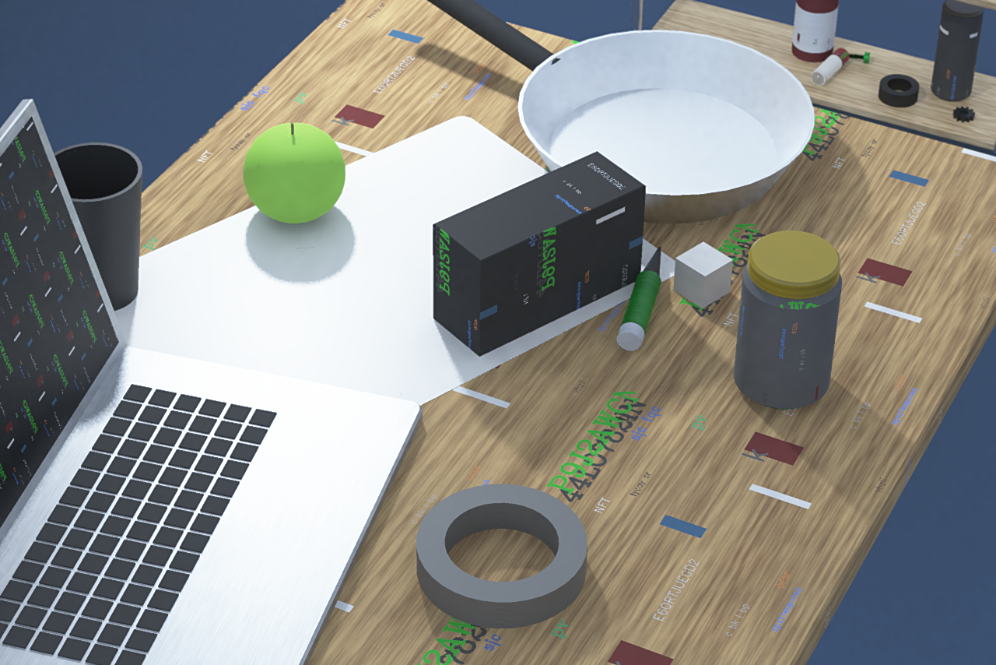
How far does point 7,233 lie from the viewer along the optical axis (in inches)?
66.45

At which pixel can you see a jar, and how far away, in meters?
[787, 319], 1.752 meters

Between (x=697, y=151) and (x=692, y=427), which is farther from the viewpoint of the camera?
(x=697, y=151)

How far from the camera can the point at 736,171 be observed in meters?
2.035

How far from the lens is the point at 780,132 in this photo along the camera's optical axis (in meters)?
2.065

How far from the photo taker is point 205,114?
3.242 m

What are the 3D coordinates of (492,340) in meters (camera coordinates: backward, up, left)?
(-1.852, -0.006, 0.004)

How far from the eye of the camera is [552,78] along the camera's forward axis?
2087mm

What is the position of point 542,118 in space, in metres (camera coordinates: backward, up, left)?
(-2.065, 0.176, -0.037)

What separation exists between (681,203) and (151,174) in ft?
4.329

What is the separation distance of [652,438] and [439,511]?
184 mm

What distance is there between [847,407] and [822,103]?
151.5cm

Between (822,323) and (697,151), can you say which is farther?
(697,151)

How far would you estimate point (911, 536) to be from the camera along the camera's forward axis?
103.96 inches

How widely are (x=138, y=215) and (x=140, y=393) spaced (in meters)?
0.143

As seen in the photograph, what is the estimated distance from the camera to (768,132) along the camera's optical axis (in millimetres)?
2080

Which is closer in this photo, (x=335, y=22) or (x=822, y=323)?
(x=822, y=323)

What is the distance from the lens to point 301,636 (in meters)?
1.610

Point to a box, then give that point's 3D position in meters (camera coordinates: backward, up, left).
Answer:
[537, 252], at (-1.832, 0.058, -0.029)
